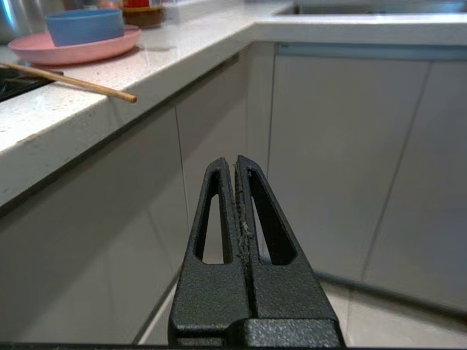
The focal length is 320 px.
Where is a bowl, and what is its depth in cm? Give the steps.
Pixel: (79, 26)
Edges: (48, 31), (123, 20)
Apparent size = sqrt((123 - 48)^2 + (31 - 20)^2) = 76 px
Actual size: about 11.1 cm
Depth = focal length * actual size / apparent size = 320 * 11.1 / 76 = 46.7 cm
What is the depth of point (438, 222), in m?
0.817
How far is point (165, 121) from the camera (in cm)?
50.4
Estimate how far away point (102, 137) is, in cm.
35.2
